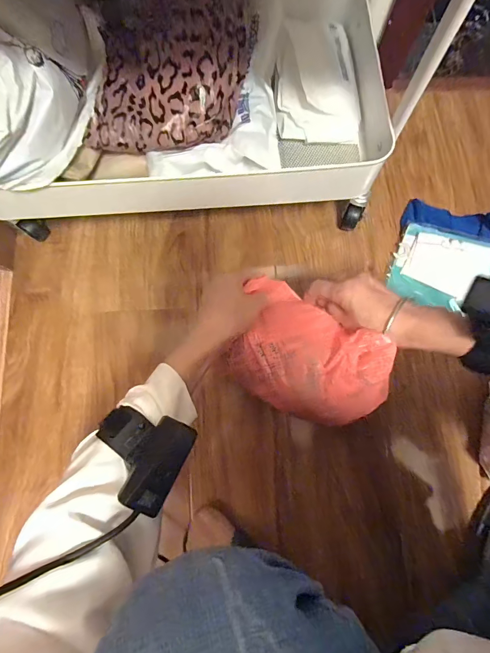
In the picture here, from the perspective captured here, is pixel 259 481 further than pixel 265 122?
Yes

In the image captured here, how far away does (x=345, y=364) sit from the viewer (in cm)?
33.6

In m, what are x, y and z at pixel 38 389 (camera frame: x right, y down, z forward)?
(-0.318, 0.097, 0.532)

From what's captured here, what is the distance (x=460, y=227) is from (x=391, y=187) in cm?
13.5

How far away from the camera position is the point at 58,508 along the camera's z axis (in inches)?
9.91

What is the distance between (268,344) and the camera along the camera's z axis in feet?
1.250

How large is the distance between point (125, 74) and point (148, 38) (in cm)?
5.1

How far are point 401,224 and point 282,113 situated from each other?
27.2cm

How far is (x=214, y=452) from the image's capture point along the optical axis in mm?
529

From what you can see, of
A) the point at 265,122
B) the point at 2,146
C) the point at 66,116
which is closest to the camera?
the point at 2,146

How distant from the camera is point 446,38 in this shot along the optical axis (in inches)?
12.24

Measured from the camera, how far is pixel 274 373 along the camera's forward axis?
379mm

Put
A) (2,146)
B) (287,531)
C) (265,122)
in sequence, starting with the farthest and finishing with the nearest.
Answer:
(287,531), (265,122), (2,146)

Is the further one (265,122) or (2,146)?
(265,122)

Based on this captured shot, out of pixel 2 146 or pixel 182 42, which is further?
pixel 182 42

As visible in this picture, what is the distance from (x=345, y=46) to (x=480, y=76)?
1.137 feet

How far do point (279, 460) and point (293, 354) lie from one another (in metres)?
0.228

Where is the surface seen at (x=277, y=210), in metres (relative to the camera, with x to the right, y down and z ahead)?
(0.057, -0.201, 0.599)

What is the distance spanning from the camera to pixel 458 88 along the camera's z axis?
65.3 cm

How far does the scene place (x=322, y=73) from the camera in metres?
0.487

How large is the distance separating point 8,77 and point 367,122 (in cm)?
43.5

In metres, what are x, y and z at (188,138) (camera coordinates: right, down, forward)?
(-0.067, -0.224, 0.413)

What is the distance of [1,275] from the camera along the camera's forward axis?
0.554 meters
